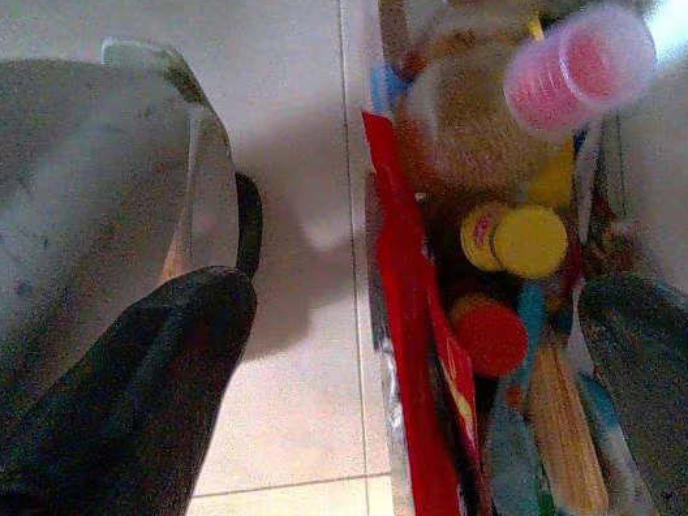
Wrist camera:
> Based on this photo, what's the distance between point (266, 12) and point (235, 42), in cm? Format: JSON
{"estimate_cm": 4.4}
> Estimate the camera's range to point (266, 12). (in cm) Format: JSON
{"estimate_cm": 52.9}
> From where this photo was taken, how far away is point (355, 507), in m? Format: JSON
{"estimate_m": 0.626}
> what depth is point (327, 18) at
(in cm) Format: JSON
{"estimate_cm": 53.4}
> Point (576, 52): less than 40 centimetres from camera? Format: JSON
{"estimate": true}
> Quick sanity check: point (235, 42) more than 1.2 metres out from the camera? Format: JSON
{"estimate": false}
